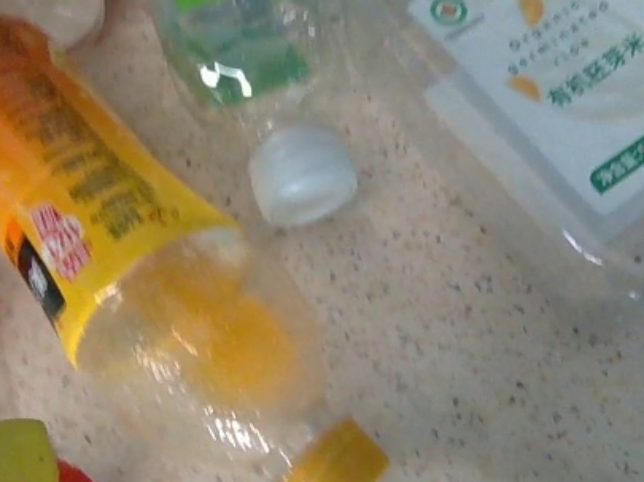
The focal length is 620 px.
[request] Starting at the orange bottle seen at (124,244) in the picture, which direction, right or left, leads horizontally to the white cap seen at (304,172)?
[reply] right
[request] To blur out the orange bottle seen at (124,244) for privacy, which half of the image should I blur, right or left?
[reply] left
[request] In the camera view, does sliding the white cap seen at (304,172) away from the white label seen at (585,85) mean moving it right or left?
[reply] left
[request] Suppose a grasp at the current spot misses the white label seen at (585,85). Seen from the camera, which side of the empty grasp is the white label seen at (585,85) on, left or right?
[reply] right
